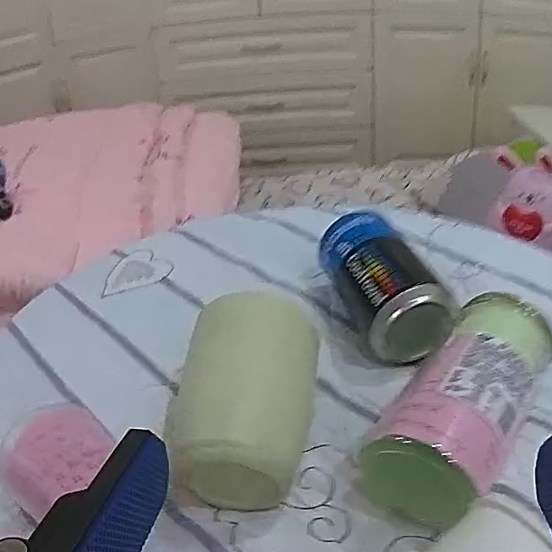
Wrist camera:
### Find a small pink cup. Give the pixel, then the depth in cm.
<57, 457>, 24 centimeters

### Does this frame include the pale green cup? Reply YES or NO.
YES

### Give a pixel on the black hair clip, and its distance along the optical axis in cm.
This photo doesn't show any black hair clip.

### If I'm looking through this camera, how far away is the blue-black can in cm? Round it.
I'd estimate 35 centimeters.

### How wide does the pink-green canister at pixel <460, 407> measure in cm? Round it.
The pink-green canister at pixel <460, 407>: about 6 centimeters.

